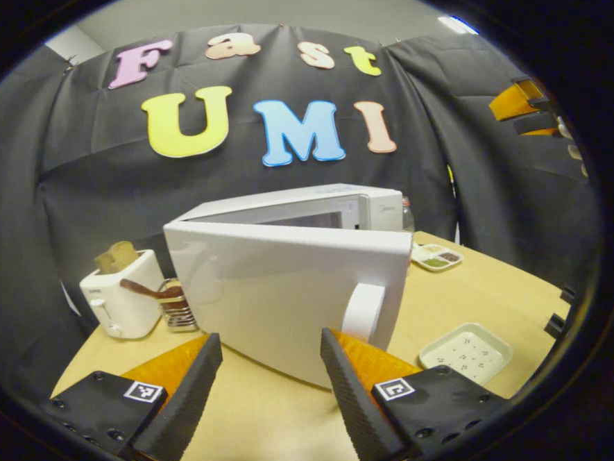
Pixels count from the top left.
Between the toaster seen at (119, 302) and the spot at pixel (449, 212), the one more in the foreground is the toaster seen at (119, 302).
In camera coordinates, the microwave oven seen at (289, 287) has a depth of 19.7cm.
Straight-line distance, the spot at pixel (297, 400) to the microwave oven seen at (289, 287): 22.0cm.
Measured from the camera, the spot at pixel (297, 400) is 23.1cm away.
